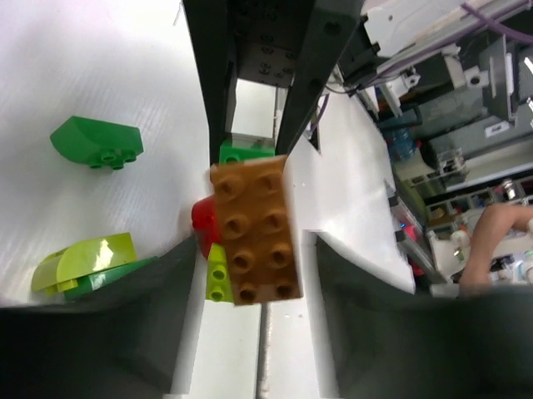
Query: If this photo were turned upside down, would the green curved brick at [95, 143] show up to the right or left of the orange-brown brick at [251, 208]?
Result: right
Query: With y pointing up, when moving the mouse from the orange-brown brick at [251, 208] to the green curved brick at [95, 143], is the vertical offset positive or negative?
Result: positive
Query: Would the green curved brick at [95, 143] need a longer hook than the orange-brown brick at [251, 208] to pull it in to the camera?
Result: yes
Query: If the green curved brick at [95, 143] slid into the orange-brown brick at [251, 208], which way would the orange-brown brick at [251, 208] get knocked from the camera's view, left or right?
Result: right
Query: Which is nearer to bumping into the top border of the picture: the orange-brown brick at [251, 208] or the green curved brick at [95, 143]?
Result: the green curved brick
